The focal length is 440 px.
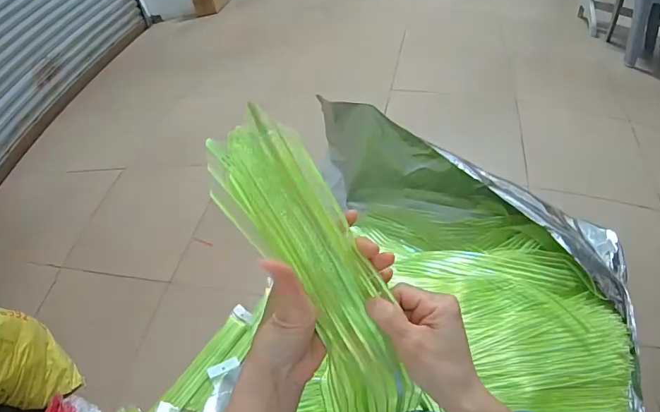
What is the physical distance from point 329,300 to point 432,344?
0.270ft

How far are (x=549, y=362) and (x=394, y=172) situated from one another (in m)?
0.621

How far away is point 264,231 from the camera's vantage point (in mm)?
305

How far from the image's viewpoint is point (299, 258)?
308mm

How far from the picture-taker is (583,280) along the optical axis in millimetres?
819

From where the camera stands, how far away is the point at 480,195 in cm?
110.9

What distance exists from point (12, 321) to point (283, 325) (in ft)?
3.216

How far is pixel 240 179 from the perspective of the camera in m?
0.307

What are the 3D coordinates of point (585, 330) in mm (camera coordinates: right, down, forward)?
(533, 231, 760)

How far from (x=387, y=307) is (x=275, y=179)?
123 millimetres

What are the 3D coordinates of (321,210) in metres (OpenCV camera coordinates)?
(-0.006, 0.004, 0.325)

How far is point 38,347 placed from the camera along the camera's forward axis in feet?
3.083

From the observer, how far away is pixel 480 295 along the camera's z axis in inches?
33.68

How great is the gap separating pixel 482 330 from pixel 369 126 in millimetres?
580

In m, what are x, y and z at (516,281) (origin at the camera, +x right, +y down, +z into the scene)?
(0.409, 0.151, 0.877)

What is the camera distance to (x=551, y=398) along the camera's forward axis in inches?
28.15

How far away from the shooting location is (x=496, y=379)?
747 millimetres
